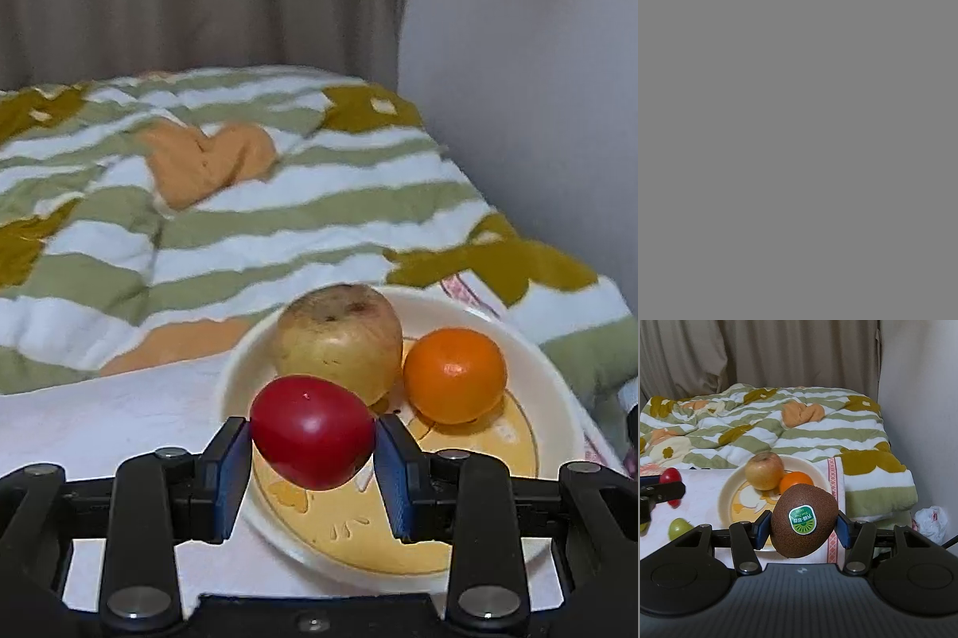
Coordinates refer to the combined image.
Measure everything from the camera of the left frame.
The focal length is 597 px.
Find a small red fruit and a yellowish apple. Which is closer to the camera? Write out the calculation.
Small red fruit: at (312, 430), depth: about 13.8 cm
Yellowish apple: at (339, 347), depth: about 30.0 cm
Compare the depths: 13.8 < 30.0
Closer: small red fruit
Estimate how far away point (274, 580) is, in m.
0.262
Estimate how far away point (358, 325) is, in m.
0.306
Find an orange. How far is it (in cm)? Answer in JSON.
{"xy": [454, 375], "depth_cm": 31.5}
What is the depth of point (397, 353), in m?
0.315
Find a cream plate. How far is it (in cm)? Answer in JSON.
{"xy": [558, 418], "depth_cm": 31.4}
